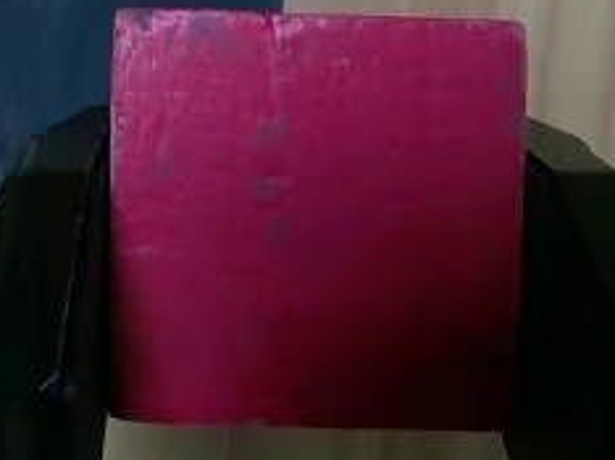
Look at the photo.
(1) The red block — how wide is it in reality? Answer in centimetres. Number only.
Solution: 3.8
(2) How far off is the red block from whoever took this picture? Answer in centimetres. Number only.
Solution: 9.5
